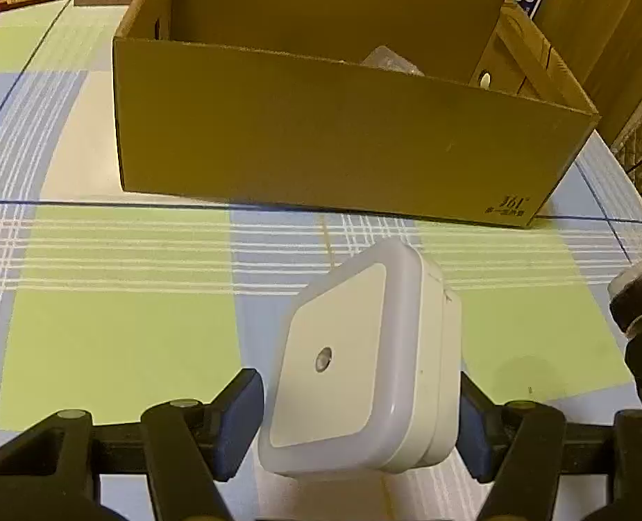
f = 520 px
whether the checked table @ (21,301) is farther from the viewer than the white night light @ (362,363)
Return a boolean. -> True
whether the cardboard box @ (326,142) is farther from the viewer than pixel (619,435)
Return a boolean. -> True
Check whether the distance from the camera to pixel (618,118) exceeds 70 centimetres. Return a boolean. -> True
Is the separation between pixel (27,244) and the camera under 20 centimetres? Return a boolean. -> False
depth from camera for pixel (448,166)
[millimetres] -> Approx. 360 millimetres.
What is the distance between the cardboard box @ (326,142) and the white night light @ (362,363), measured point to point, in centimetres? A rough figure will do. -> Approx. 24 centimetres.
